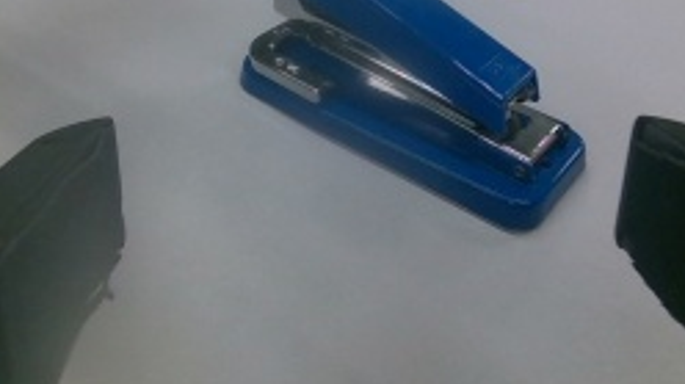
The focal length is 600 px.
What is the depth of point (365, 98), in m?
0.220
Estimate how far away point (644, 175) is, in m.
0.085
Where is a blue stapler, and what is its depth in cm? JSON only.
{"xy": [377, 67], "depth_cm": 21.7}
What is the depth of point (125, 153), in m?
0.220
